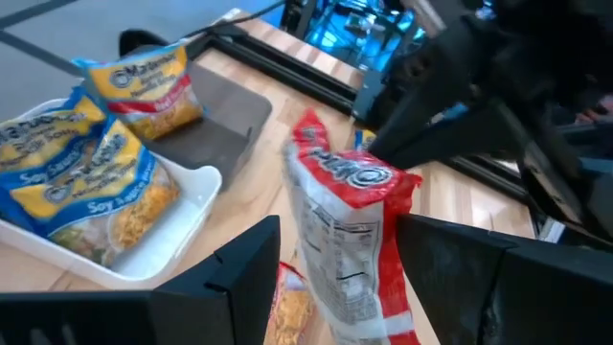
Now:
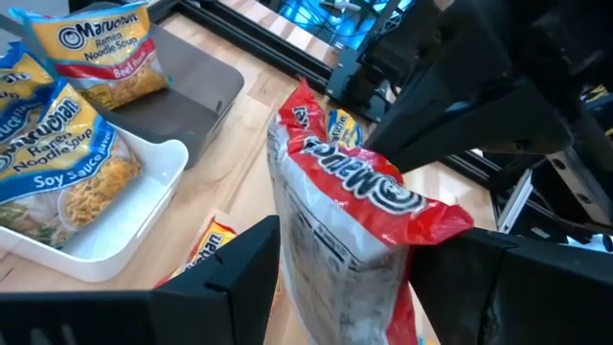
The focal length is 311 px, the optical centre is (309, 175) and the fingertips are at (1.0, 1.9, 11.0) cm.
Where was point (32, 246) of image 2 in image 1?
[85, 266]
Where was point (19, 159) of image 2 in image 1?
[77, 188]
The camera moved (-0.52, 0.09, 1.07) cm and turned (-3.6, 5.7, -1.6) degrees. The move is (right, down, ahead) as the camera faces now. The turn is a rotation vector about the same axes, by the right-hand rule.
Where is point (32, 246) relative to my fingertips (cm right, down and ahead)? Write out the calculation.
In image 1: (85, 266)
Lens distortion: small
Corrected for the turn = (85, 266) rotated by (3.6, -5.7, 1.6) degrees = (36, 245)
Disparity in x = 36 - 32 = 4 px, too small to triangulate
Depth ≈ 22.4 cm
Right of the camera ≈ -20.3 cm
Down from the camera ≈ 5.2 cm
Offset = (right, down, depth) - fingertips = (-20.3, 5.2, 22.4) - (1.0, 1.9, 11.0) = (-21.3, 3.3, 11.4) cm
Would the fingertips close on that exact spot? no
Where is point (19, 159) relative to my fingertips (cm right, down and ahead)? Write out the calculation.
In image 1: (77, 188)
Lens distortion: small
Corrected for the turn = (77, 188) rotated by (3.6, -5.7, 1.6) degrees = (25, 161)
Disparity in x = 25 - 19 = 6 px, too small to triangulate
Depth ≈ 23.6 cm
Right of the camera ≈ -22.3 cm
Down from the camera ≈ -1.2 cm
Offset = (right, down, depth) - fingertips = (-22.3, -1.2, 23.6) - (1.0, 1.9, 11.0) = (-23.3, -3.1, 12.6) cm
Would the fingertips close on that exact spot? no
